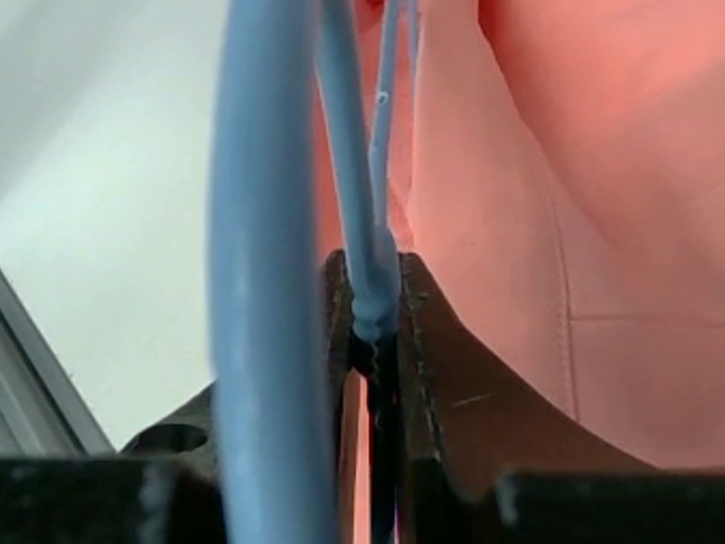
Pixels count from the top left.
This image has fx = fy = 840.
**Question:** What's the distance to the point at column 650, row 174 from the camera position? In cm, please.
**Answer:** Approximately 28 cm.

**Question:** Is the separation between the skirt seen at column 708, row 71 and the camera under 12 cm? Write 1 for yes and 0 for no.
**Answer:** 0

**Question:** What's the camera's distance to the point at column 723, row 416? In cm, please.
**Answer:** It's about 25 cm away.

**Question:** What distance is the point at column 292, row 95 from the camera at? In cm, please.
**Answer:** Looks like 6 cm.

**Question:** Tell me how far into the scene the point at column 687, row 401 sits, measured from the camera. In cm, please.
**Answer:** Maybe 26 cm.

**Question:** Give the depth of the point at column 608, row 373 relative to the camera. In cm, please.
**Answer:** It's 26 cm away.

